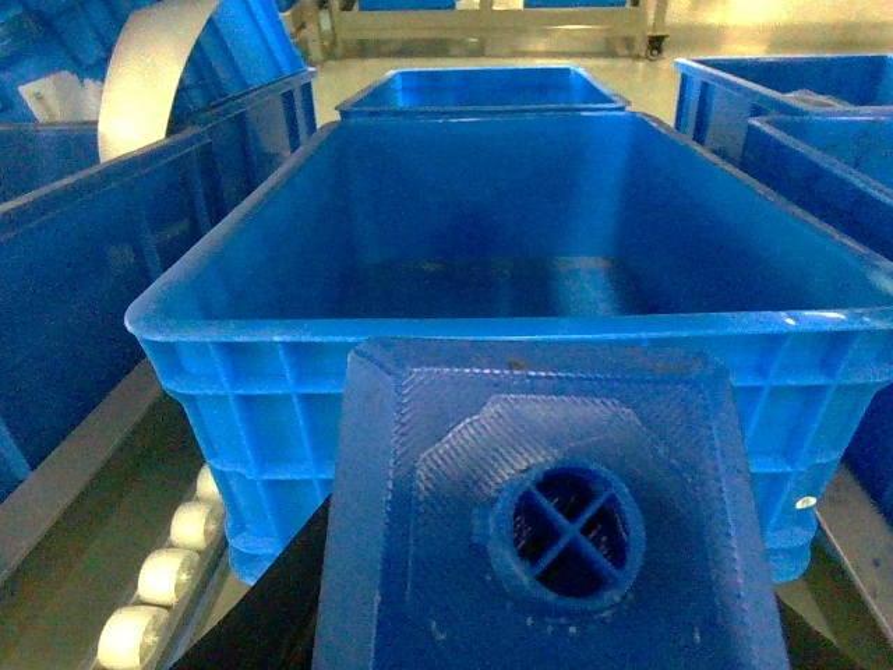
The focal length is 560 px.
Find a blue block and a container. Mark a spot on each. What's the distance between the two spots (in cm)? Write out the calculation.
Blue block: pixel (544, 501), depth: about 6.0 cm
Container: pixel (618, 233), depth: about 59.3 cm
Offset in the image plane: about 21.2 cm
Depth offset = 59.3 - 6.0 = 53.3 cm
Distance = sqrt(offset in the image plane^2 + depth offset^2) = sqrt(21.2^2 + 53.3^2) = 57.4 cm
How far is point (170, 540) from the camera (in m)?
0.34
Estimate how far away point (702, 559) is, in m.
0.06
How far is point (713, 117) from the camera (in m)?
0.78
